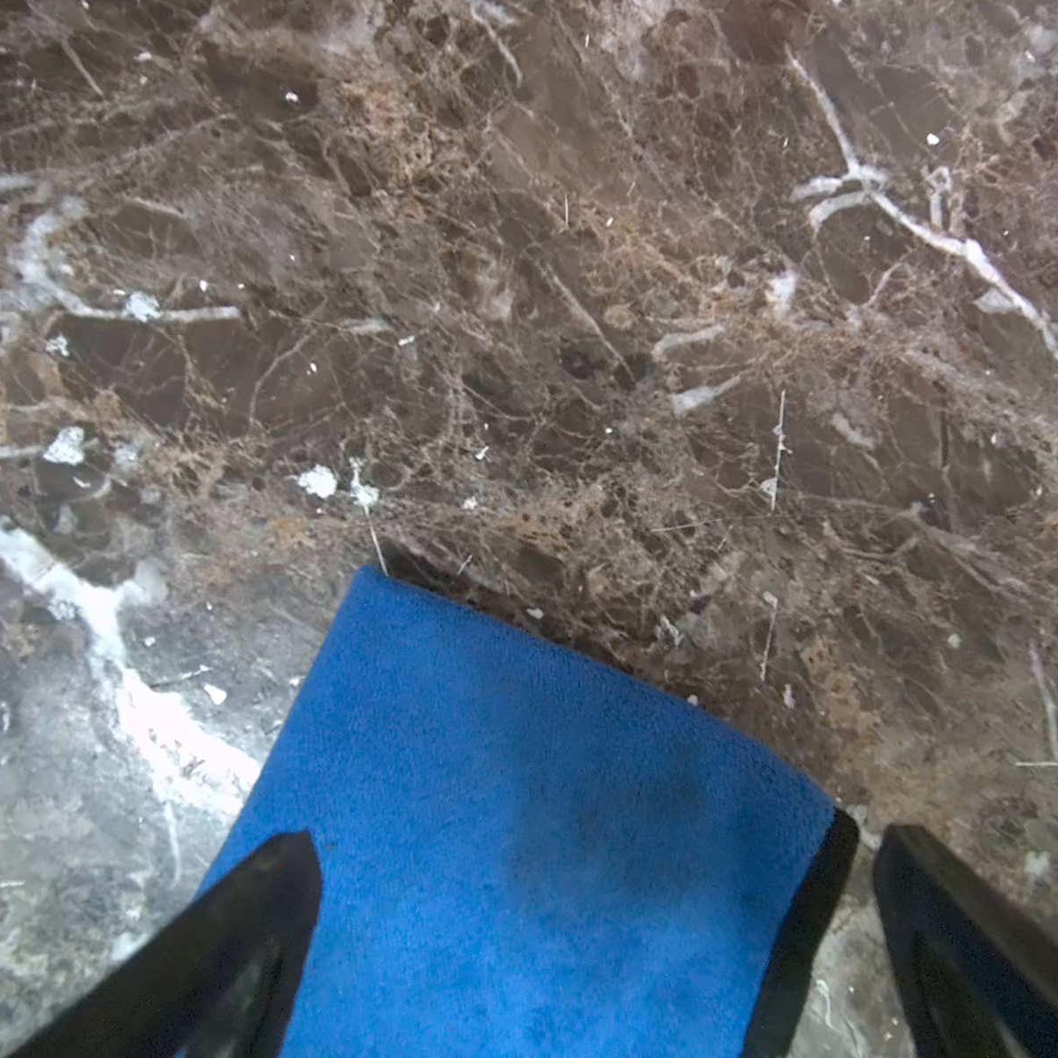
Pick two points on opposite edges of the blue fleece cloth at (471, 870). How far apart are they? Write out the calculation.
Actual size ≈ 13.3 cm
Endpoints: (258, 782), (758, 989)
Apparent size = √((758 - 258)² + (989 - 782)²) = 541 px
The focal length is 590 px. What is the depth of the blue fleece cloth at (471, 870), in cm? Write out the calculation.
Depth = focal length × actual size / apparent size = 590 × 13.3 / 541 = 14.5 cm
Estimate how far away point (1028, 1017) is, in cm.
6.4
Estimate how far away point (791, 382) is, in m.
0.186
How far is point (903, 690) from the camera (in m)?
0.183
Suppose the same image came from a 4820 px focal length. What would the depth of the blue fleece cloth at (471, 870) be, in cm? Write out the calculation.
Depth = focal length × actual size / apparent size = 4820 × 13.3 / 541 = 118.5 cm
